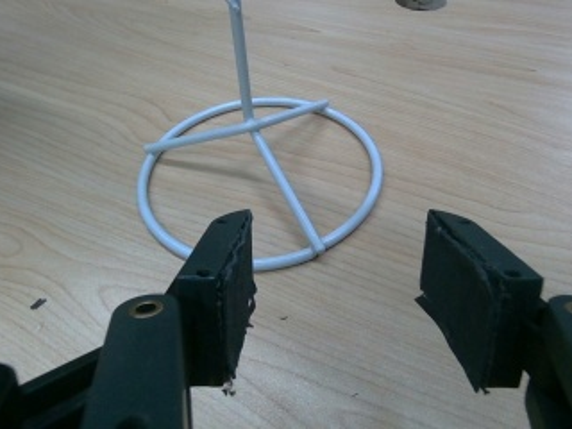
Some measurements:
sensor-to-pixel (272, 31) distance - 34.2cm
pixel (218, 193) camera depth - 21.4cm
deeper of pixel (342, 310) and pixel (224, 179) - pixel (224, 179)
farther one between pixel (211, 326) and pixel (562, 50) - pixel (562, 50)
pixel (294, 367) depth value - 15.0cm
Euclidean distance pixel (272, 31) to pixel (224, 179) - 18.7cm
